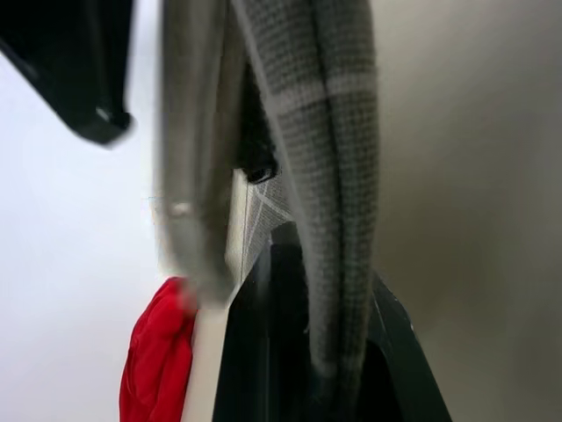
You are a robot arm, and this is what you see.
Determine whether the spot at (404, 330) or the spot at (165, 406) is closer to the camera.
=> The spot at (404, 330) is nearer the lens.
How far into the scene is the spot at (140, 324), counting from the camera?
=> I'd estimate 42 centimetres.
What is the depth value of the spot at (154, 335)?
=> I'd say 40 centimetres.
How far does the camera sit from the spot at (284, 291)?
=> 7 centimetres from the camera.
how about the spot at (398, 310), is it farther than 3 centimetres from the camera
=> yes
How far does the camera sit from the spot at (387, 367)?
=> The depth is 6 centimetres.
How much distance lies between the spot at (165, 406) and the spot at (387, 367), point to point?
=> Estimated: 40 centimetres.
